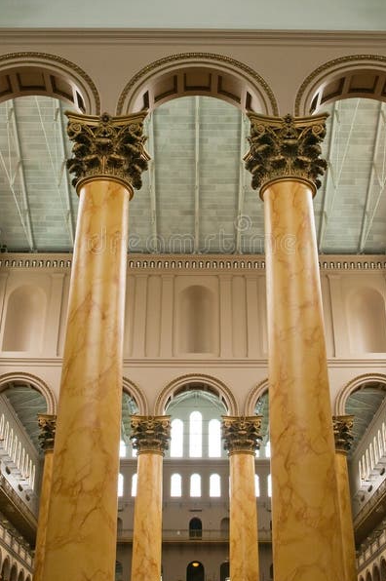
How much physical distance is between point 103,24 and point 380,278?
1553cm

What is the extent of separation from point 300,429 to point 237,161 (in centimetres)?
1647

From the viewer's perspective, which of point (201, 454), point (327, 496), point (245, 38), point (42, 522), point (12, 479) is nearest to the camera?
point (327, 496)

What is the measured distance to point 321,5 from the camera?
15.2 meters

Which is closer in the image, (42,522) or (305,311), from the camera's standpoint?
(305,311)

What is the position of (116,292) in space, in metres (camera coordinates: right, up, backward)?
(-1.06, -0.03, -11.06)

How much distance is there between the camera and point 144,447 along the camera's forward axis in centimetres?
2394

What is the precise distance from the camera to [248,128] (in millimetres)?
23921

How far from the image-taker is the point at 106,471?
32.0ft

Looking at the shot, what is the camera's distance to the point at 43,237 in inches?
1089

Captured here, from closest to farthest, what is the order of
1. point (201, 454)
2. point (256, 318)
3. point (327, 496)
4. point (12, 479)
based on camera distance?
point (327, 496) → point (256, 318) → point (12, 479) → point (201, 454)

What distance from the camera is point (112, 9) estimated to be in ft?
49.0

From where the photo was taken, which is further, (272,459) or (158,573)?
(158,573)

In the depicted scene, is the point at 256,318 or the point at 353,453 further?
the point at 353,453

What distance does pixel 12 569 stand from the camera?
33.6 metres

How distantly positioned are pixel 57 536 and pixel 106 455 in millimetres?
1074

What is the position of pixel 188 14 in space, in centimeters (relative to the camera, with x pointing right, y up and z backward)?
(-8, 522, -1475)

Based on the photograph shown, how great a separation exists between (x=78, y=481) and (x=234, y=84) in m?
7.84

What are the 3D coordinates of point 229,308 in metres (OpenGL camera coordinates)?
(1.19, -0.58, -25.96)

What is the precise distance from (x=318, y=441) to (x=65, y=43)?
8.64 meters

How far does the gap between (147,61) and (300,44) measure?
2.82 meters

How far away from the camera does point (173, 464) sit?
45.5m

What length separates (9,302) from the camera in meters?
26.4
